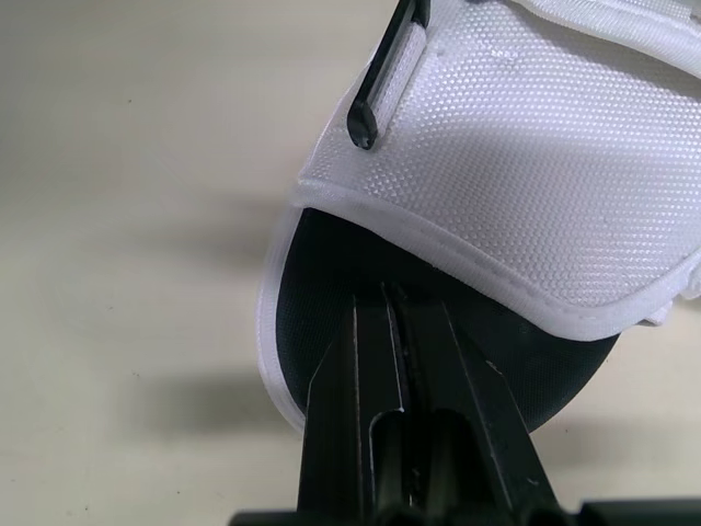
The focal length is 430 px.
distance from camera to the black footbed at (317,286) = 0.10 m.
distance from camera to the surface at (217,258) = 0.11 m.
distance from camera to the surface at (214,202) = 0.11 m.
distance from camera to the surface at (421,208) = 0.09 m.
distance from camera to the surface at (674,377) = 0.13 m.
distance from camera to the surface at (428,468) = 0.06 m.
